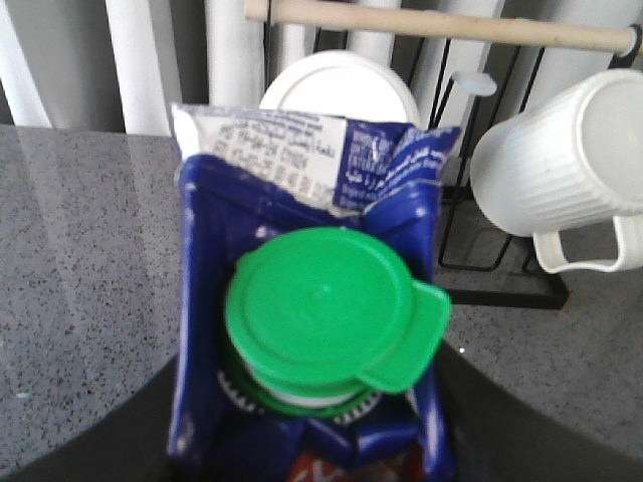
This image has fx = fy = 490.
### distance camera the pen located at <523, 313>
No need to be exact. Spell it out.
Pen not found.

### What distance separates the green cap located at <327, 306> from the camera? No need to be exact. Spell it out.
Eight centimetres.

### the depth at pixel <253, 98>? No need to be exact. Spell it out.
Forty-seven centimetres.

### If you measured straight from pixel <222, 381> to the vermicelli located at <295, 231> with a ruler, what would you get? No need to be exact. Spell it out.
Not in this picture.

